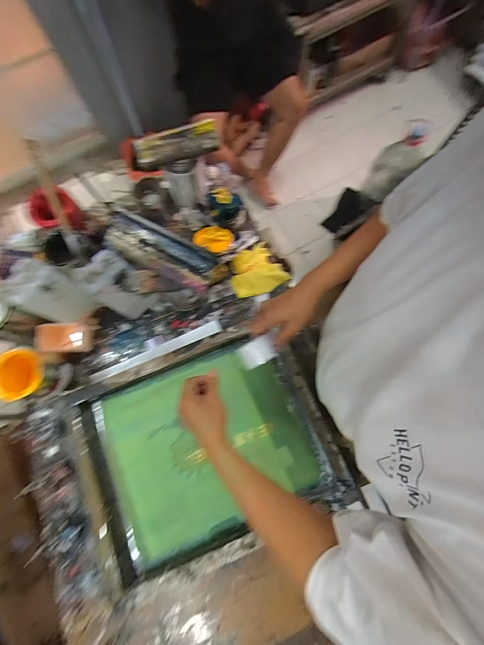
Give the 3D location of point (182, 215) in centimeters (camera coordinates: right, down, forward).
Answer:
(-17.3, -31.3, 77.3)

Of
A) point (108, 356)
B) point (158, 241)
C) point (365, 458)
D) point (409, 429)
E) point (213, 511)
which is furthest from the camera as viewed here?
point (108, 356)

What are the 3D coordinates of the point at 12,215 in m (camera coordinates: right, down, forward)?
(-1.753, -0.820, 2.024)

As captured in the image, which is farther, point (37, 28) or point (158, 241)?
point (37, 28)

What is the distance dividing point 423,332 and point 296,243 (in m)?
1.576

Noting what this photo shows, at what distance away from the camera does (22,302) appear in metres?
0.535

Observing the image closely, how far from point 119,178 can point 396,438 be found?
230.7 centimetres

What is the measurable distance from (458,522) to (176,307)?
2.121ft

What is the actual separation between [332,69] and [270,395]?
8.419 feet

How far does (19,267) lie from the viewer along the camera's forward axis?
0.518 meters

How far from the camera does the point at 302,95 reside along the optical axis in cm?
182.4

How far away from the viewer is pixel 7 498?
3.957 feet

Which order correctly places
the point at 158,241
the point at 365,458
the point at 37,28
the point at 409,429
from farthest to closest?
1. the point at 37,28
2. the point at 158,241
3. the point at 365,458
4. the point at 409,429

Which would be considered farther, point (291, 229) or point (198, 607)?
point (291, 229)

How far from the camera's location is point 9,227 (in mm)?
2028

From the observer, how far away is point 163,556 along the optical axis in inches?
22.53

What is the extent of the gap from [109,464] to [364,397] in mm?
602

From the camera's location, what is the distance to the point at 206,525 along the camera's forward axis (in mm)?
597

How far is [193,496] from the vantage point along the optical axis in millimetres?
614

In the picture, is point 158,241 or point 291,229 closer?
point 158,241

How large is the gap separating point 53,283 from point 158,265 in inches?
9.13

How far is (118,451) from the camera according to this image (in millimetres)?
627

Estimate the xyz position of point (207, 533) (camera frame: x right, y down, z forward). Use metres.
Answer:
(-0.077, 0.472, 0.593)
